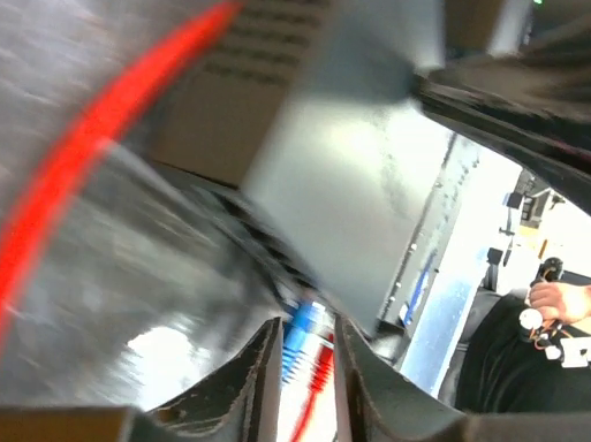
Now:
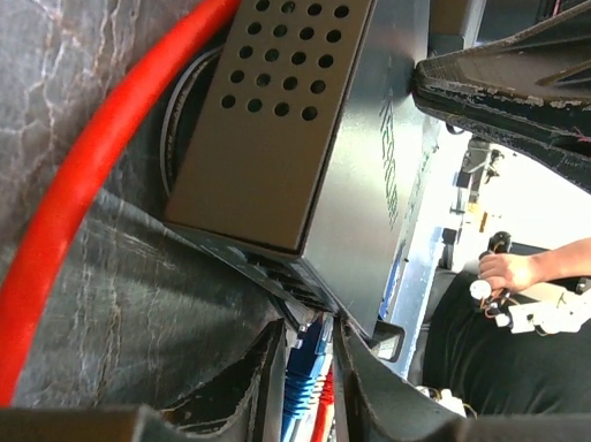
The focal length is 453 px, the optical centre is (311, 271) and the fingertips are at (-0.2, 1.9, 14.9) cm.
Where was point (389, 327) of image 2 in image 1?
[391, 327]
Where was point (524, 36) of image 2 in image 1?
[527, 50]
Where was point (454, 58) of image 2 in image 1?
[460, 67]
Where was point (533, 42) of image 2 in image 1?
[537, 55]
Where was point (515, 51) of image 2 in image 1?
[519, 64]
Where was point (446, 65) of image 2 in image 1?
[449, 72]
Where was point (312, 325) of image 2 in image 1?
[303, 305]
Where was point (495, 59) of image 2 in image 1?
[500, 70]
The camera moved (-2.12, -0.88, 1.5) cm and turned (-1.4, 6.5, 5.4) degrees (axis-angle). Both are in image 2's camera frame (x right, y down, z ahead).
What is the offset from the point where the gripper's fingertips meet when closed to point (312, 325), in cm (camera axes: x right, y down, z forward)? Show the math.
Match in image 1: (303, 305)
Lens distortion: small
Corrected for the turn = (303, 305) rotated by (1.4, -6.5, -5.4) degrees = (254, 297)
Shift in x = 254 - 312 = -58 px
Pixels from centre = 254 - 311 = -57 px
Depth = (focal length * move right - pixels from centre * move ahead) / shift = (453 * (-2.12) - (-57) * 1.5) / (-58) = (-960.36 - (-85.5)) / (-58) = -874.86 / (-58) = 15.1 cm
Right of the camera = (x - centre x) * depth / focal length = (312 - 311) * 15.1 / 453 = 0.0 cm
Down from the camera = (y - centre y) * depth / focal length = (325 - 271) * 15.1 / 453 = 1.8 cm
Offset = (right, down, depth) - fingertips = (0.0, 1.8, 15.1) - (-0.2, 1.9, 14.9) = (0.2, -0.1, 0.2) cm
Between the fingers? yes
